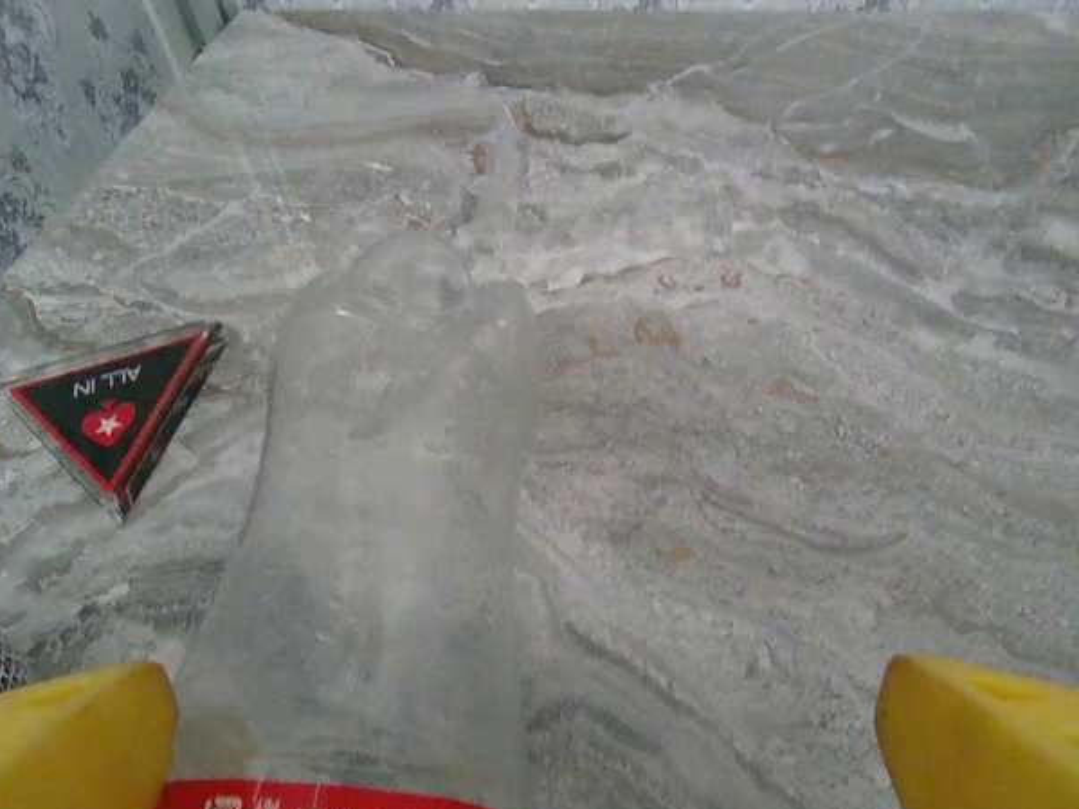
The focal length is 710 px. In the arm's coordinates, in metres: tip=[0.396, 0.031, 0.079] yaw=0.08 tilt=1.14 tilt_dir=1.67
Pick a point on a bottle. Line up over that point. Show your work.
Bottle: at (375, 541)
Where the gripper would land: (536, 804)
Offset right in the image ≈ -0.039 m
Offset up in the image ≈ 0.060 m
Image right, in the arm's axes = (cos(yaw), sin(yaw)) = (cos(0.08), sin(0.08)) = (0.997, 0.080)
Image up, in the arm's axes = (-sin(yaw), cos(yaw)) = (-0.080, 0.997)
Move = offset right · image right + offset up · image up = -0.039 · (0.997, 0.080) + 0.060 · (-0.080, 0.997) = (-0.044, 0.057) m
Target = tip + move = (0.396, 0.031) + (-0.044, 0.057) = (0.352, 0.088) m
Length of the move = √((-0.044)² + 0.057²) = 0.072 m
Lined up already (within 0.02 m)? 0.072 ≥ 0.02, so no
